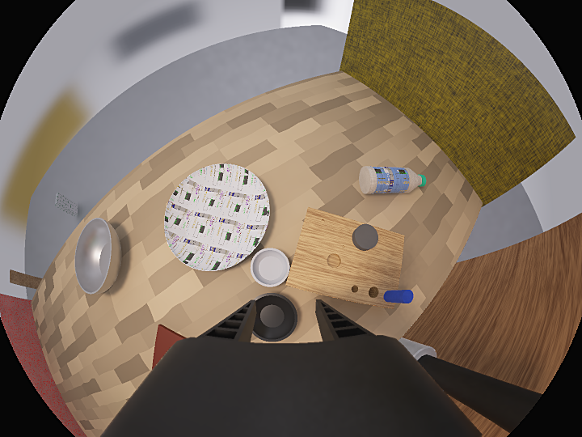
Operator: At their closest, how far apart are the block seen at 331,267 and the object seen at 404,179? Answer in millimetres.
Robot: 75
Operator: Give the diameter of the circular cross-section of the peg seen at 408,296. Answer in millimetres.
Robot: 22
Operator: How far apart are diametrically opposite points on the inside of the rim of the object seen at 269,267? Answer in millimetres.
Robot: 62
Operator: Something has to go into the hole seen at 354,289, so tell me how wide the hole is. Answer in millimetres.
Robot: 13
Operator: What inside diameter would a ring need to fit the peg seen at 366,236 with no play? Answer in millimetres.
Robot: 46
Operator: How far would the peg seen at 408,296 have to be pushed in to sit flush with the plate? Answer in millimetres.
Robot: 62
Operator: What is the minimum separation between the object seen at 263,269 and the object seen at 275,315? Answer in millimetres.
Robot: 11
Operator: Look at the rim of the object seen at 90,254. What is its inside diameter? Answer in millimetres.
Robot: 175
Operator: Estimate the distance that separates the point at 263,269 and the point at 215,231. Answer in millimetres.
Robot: 124
